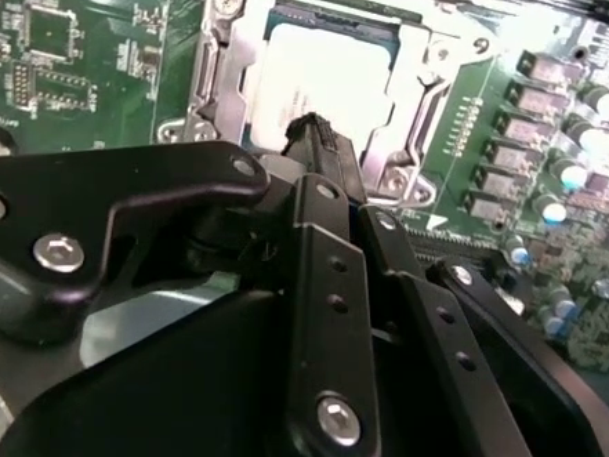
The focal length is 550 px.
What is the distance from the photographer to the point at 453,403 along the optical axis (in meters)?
0.079

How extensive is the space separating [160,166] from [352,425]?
58 millimetres

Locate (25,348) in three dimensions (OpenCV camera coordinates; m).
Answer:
(-0.037, 0.016, 0.071)

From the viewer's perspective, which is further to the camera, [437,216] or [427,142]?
[437,216]

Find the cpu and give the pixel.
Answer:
(326, 83)

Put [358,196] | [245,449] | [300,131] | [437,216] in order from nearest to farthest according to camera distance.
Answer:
1. [245,449]
2. [358,196]
3. [300,131]
4. [437,216]

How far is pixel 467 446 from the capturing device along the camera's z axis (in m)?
0.073

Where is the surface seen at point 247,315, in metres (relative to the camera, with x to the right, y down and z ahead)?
(-0.009, 0.014, 0.087)

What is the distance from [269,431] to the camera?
0.221 ft

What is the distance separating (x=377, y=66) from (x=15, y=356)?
0.455ft

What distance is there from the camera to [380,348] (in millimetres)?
96

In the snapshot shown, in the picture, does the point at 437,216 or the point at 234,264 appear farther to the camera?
the point at 437,216

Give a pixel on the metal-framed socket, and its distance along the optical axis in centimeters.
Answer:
(210,57), 17.4 centimeters

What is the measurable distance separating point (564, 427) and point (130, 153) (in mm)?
90

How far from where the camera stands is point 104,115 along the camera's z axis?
192 mm

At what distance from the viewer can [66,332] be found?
0.073 metres

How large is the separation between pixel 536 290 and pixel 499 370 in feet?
0.424

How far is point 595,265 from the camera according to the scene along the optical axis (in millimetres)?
218

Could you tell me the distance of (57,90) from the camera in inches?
7.39
